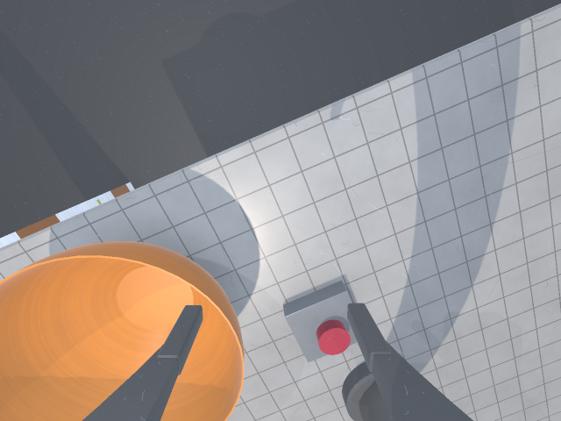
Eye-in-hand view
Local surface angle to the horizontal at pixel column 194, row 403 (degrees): 71
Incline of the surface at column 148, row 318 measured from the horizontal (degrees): 0
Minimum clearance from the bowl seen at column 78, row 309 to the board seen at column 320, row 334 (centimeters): 5.7
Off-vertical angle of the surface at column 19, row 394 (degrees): 9
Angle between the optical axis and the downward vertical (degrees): 17
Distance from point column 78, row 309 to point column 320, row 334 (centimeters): 22.8
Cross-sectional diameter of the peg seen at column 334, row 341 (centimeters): 3.3
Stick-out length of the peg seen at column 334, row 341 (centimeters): 1.2
